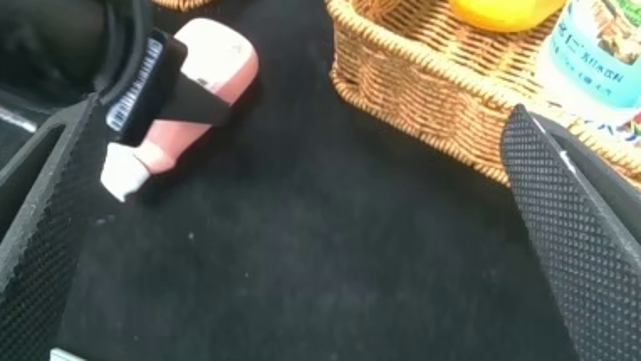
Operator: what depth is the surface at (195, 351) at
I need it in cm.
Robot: approximately 26.4 cm
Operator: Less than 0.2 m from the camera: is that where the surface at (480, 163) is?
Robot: no
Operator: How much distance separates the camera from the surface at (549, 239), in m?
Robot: approximately 0.106 m
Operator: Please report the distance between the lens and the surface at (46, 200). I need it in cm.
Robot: approximately 9.1 cm
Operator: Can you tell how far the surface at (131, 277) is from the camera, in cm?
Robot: approximately 28.2 cm
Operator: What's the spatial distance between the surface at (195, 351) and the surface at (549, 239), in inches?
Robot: approximately 7.9 in
